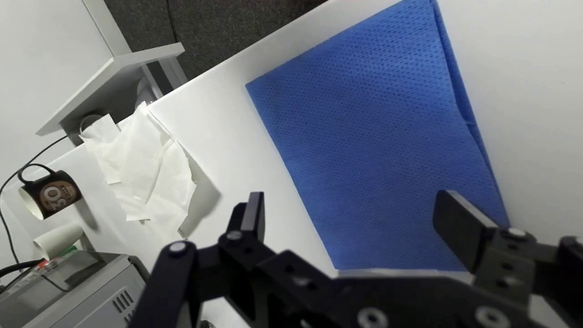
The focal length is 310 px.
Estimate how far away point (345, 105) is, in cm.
28.7
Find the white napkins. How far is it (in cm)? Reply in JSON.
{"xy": [145, 169], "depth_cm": 51.8}
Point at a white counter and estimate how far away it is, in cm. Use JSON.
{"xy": [214, 123], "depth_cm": 39.7}
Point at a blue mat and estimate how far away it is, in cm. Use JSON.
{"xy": [365, 136], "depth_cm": 29.2}
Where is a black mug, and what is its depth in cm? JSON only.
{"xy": [54, 196], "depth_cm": 72.2}
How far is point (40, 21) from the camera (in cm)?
153.4
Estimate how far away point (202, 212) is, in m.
0.511
